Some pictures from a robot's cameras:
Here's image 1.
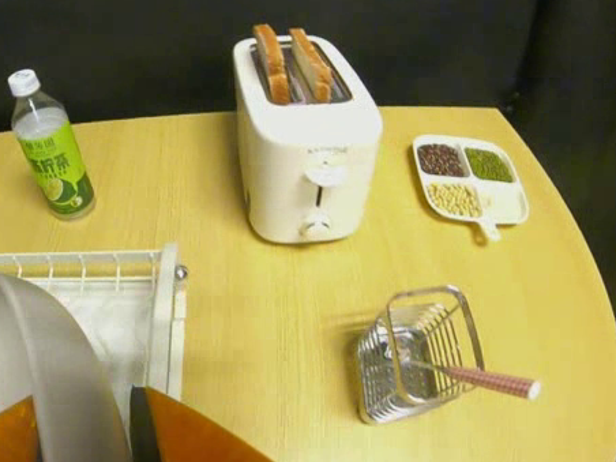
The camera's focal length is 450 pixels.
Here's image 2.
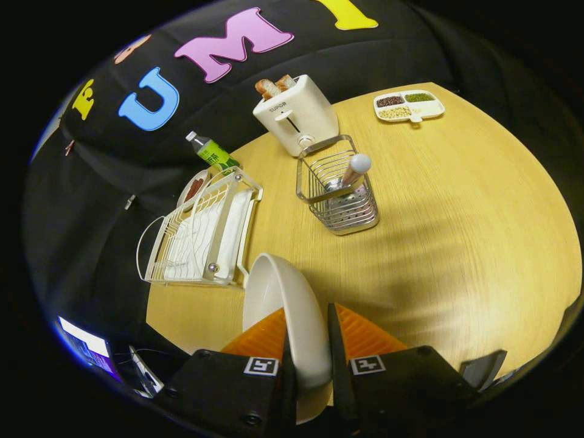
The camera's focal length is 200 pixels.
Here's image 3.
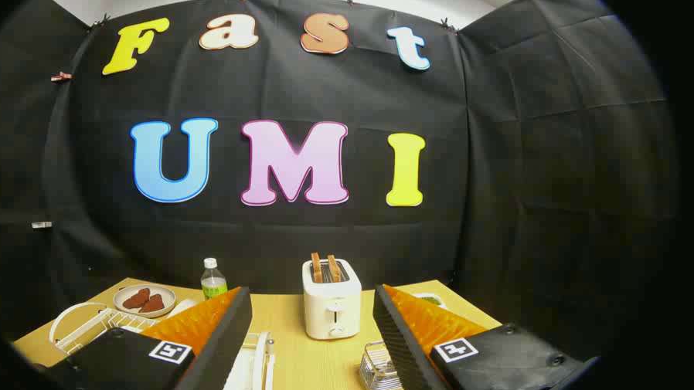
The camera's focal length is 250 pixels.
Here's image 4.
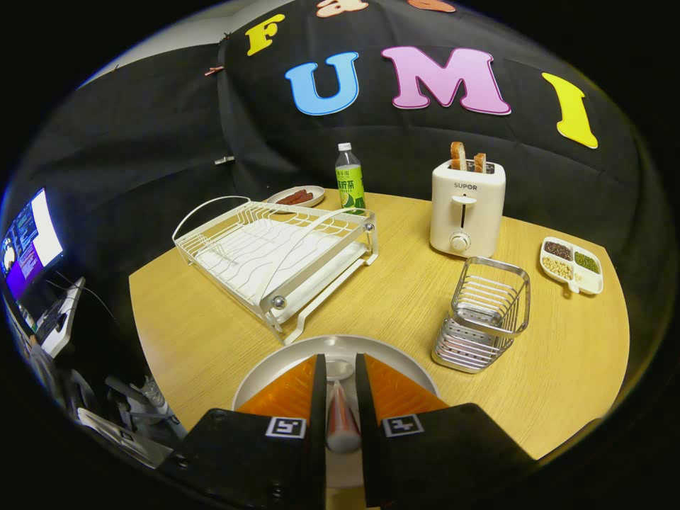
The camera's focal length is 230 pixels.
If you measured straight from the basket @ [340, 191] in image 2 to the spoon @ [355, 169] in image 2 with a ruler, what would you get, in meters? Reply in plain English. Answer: The basket @ [340, 191] in image 2 and the spoon @ [355, 169] in image 2 are 0.055 m apart.
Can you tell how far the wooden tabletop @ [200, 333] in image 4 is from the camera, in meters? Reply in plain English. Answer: The wooden tabletop @ [200, 333] in image 4 appears at a camera distance of 0.290 m.
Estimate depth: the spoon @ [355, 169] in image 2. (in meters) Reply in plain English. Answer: The picture puts the spoon @ [355, 169] in image 2 at a depth of 0.139 m.
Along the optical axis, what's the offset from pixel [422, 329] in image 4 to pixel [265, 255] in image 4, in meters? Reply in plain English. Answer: The depth of pixel [265, 255] in image 4 minus the depth of pixel [422, 329] in image 4 comes out to 0.201 m.
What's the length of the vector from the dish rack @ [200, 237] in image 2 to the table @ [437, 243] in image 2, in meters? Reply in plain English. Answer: A straight line from the dish rack @ [200, 237] in image 2 to the table @ [437, 243] in image 2 would be 0.513 m long.
